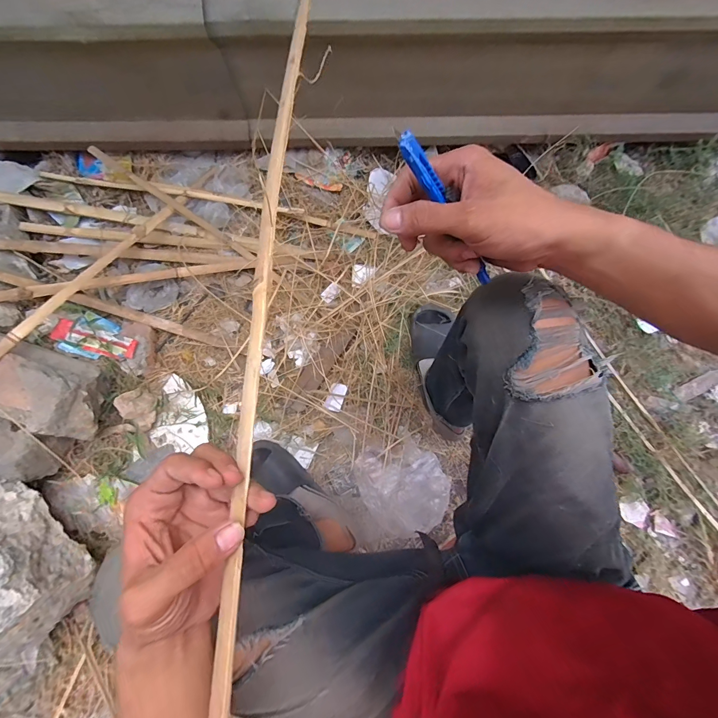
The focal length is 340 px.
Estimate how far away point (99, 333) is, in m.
0.796
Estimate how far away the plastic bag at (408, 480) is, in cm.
77.1
